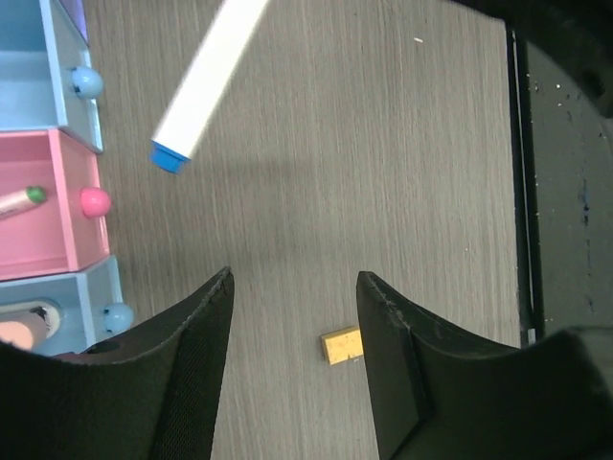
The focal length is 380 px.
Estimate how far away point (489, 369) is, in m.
0.048
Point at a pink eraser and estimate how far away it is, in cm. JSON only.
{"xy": [11, 332], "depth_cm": 21.2}
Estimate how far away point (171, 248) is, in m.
0.279
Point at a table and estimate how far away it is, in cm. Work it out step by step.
Pixel: (383, 144)
Edges: (111, 235), (514, 216)
Size in the image = sqrt((514 - 111)^2 + (235 - 216)^2) = 403 px
Real size: about 35.5 cm
Distance from the camera = focal length * real size / size in the image = 380 * 35.5 / 403 = 33.5 cm
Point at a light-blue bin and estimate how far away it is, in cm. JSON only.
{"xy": [97, 288], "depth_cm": 21.7}
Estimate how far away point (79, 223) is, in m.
0.210
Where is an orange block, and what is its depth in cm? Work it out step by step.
Pixel: (342, 346)
Edges: (338, 330), (346, 360)
Size in the image = sqrt((346 - 338)^2 + (360 - 330)^2) = 31 px
Real size: about 2.5 cm
Distance from the camera = focal length * real size / size in the image = 380 * 2.5 / 31 = 30.6 cm
